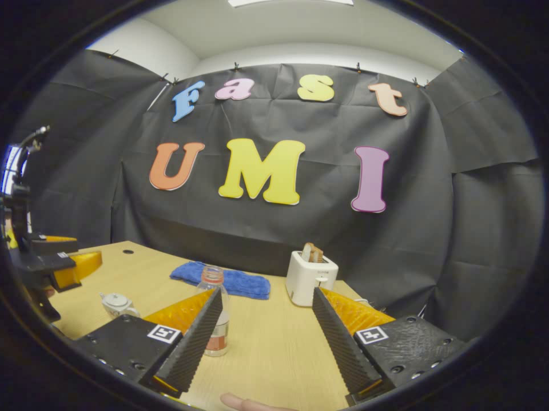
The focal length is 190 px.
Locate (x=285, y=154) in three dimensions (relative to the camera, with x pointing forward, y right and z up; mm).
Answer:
(757, 48, 245)

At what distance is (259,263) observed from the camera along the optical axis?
0.754 metres

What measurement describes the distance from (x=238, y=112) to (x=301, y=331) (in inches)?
42.17

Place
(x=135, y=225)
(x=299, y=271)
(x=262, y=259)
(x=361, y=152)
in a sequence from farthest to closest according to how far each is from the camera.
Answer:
(x=135, y=225) → (x=262, y=259) → (x=361, y=152) → (x=299, y=271)

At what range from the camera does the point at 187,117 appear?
92.5cm

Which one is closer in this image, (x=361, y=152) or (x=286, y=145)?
(x=361, y=152)

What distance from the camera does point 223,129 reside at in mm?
848

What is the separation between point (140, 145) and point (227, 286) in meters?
1.163

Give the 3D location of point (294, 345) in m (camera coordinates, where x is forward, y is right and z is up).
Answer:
(0.287, 0.047, -0.347)

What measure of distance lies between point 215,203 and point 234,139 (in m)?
0.361

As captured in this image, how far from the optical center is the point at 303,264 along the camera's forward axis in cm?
50.2

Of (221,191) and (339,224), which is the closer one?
(339,224)

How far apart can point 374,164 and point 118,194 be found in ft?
4.865

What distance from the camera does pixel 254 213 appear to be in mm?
757

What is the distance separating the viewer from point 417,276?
539 mm

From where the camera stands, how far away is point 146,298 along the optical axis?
0.350 meters

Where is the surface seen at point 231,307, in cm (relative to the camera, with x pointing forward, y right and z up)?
(43.7, -12.0, -33.1)

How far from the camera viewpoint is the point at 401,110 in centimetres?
64.3

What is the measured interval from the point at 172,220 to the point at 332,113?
3.236ft

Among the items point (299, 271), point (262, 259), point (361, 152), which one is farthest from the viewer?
point (262, 259)

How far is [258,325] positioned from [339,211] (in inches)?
20.84

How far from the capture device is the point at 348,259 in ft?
2.232
